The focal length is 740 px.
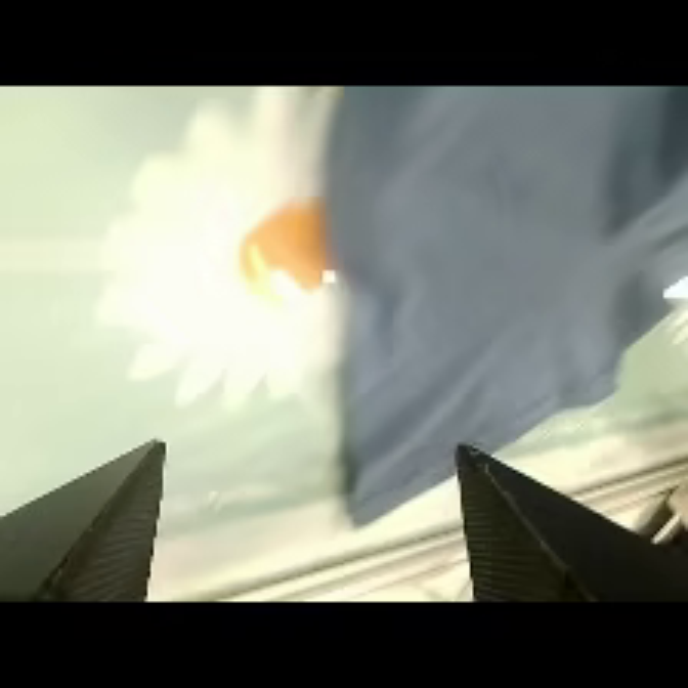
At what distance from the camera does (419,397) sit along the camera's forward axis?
333 millimetres

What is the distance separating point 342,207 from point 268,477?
0.127m

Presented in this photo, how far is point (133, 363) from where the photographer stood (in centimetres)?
23.5

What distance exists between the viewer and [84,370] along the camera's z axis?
226 mm

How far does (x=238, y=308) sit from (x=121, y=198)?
59 millimetres

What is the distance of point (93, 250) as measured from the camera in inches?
7.97

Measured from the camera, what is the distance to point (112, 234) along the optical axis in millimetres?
202

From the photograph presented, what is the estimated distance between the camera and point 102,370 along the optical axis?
230 millimetres

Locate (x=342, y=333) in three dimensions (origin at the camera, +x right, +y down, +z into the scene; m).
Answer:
(0.008, -0.009, 0.276)

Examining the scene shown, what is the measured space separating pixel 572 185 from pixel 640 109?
0.038 metres

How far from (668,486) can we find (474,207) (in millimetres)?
442

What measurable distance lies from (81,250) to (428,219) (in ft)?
0.404

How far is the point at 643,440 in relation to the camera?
1.698 ft

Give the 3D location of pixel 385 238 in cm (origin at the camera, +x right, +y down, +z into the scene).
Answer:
(2.3, -4.1, 25.8)

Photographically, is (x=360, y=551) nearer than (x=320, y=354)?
No

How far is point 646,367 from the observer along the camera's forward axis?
44.0 cm

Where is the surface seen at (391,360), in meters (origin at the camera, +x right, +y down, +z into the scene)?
(0.029, 0.002, 0.303)

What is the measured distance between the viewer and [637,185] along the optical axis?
32.0 centimetres

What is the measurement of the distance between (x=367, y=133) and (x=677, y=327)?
28.2 cm

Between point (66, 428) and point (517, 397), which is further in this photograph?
point (517, 397)
